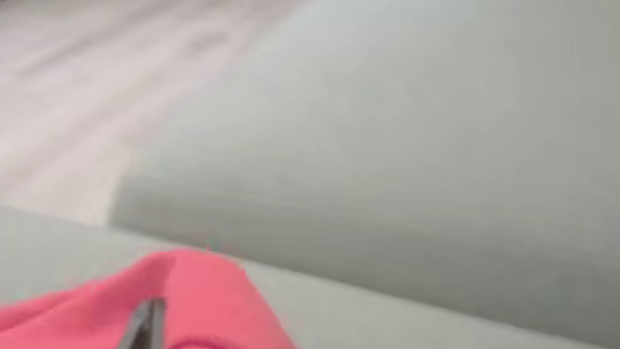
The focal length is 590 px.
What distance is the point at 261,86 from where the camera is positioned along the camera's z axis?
63.5cm

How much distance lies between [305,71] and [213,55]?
4.249 feet

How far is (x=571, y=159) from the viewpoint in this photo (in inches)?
20.07

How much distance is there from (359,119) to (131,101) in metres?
1.115

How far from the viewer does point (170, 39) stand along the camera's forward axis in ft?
6.650

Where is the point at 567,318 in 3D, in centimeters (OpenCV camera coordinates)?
(17.0, 9.8, 43.5)

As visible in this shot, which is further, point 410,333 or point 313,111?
point 313,111

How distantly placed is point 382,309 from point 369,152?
21.2 cm

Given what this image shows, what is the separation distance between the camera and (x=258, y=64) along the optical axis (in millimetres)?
697

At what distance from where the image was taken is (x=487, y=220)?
1.506ft

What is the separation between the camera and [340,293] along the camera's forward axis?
0.337 meters

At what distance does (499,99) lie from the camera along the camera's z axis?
589 mm

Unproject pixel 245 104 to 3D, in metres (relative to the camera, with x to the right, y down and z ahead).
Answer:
(-0.064, -0.068, 0.599)

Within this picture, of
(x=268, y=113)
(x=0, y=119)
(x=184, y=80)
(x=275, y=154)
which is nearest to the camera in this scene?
(x=275, y=154)

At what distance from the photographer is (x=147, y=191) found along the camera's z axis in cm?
51.6

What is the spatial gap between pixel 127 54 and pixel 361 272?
1.617 m

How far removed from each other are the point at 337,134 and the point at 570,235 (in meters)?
0.194

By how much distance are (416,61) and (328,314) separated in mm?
410

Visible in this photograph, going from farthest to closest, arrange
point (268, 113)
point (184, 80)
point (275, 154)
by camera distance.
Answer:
1. point (184, 80)
2. point (268, 113)
3. point (275, 154)

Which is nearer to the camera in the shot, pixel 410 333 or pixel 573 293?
pixel 410 333

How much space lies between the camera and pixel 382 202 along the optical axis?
47.5cm

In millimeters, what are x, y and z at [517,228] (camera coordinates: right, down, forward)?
(141, 40, 455)

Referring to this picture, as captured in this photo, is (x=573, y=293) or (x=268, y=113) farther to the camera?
(x=268, y=113)
